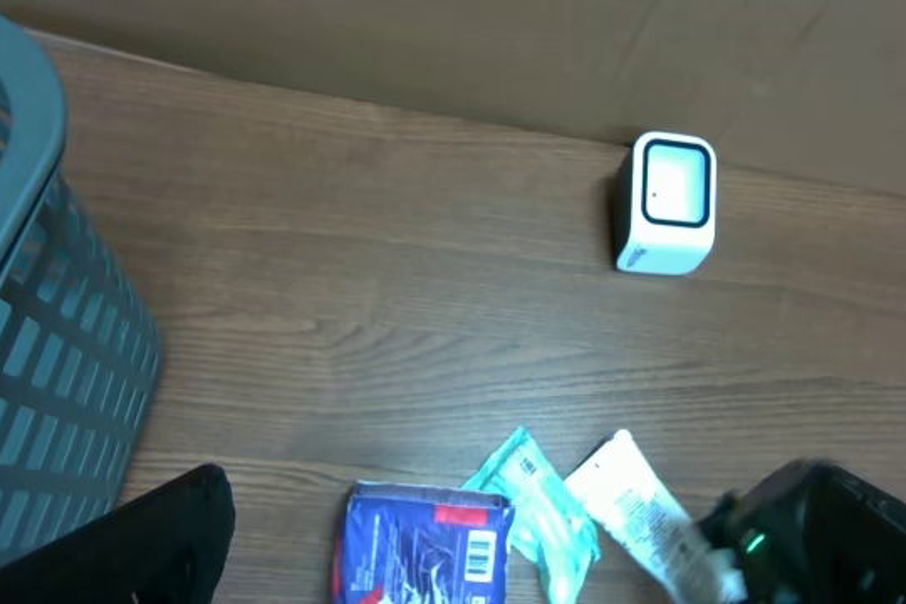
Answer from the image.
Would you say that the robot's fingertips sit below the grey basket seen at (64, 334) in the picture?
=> Yes.
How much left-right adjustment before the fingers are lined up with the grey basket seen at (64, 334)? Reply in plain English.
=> Approximately 23.6 cm to the left.
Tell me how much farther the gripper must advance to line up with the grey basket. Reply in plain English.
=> 17.7 cm from the fingertips.
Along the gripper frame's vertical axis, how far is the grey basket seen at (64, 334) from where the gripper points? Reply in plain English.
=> The gripper should go 6.8 cm down.
